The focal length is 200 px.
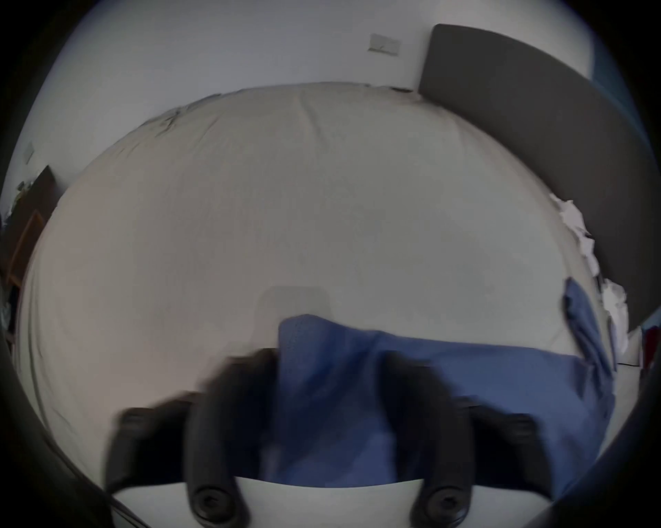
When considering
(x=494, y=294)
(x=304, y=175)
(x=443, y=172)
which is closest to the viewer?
(x=494, y=294)

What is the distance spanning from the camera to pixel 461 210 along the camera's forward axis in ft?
0.546

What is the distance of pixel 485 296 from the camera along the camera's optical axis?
12.5 centimetres

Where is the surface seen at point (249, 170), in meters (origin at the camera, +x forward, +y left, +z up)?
(0.173, 0.083, 0.096)

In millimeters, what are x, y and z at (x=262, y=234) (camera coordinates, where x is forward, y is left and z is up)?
(138, 50, 22)

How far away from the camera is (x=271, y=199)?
0.154 m

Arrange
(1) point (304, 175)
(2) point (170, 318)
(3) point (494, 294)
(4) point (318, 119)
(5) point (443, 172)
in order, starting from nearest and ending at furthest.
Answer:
1. (2) point (170, 318)
2. (3) point (494, 294)
3. (1) point (304, 175)
4. (5) point (443, 172)
5. (4) point (318, 119)

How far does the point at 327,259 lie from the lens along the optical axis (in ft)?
0.432

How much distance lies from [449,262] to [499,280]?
0.058 m

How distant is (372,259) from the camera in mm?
134

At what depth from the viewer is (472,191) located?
0.187 metres

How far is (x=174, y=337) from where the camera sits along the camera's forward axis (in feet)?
0.328

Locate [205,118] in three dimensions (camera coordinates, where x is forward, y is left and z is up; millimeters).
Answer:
(261, 246, 288)

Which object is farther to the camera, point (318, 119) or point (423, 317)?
point (318, 119)

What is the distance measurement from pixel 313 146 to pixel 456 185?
0.566 ft

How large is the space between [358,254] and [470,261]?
0.099 meters

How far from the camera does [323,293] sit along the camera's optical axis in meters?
0.121

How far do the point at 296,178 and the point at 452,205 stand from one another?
15.7 centimetres

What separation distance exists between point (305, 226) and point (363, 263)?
0.051m

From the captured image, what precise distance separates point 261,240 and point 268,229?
0.034 ft

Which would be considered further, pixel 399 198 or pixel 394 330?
pixel 399 198

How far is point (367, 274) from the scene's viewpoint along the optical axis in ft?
0.421
